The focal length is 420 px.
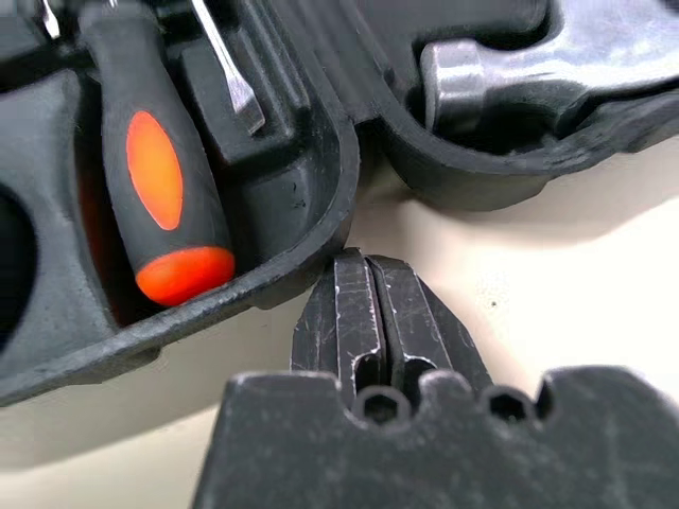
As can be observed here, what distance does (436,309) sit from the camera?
0.073m

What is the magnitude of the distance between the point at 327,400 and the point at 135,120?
84 mm

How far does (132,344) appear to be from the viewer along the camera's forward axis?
7.6cm

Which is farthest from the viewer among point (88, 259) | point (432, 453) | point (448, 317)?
point (88, 259)

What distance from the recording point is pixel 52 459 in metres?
0.100

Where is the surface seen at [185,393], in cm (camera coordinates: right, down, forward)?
(-3.6, 3.5, 10.3)

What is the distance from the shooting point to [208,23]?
11.6 centimetres

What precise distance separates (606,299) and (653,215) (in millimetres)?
28

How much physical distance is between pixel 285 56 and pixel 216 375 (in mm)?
84

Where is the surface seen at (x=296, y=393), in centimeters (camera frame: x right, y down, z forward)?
(-0.4, 1.7, 5.0)

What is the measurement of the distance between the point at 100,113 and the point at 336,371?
10.0cm

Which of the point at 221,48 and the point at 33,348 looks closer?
the point at 33,348

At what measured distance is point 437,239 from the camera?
0.372ft

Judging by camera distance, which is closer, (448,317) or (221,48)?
(448,317)

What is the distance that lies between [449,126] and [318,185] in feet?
0.118

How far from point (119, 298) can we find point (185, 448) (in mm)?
38

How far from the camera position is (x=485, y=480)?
0.040 meters

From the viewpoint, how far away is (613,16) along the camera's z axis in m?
0.105

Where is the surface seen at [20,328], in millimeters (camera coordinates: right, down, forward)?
(-69, 17, 92)

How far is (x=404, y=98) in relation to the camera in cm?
10.4

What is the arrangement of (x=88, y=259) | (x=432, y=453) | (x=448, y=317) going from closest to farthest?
(x=432, y=453)
(x=448, y=317)
(x=88, y=259)

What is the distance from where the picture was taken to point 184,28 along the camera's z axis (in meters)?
0.125
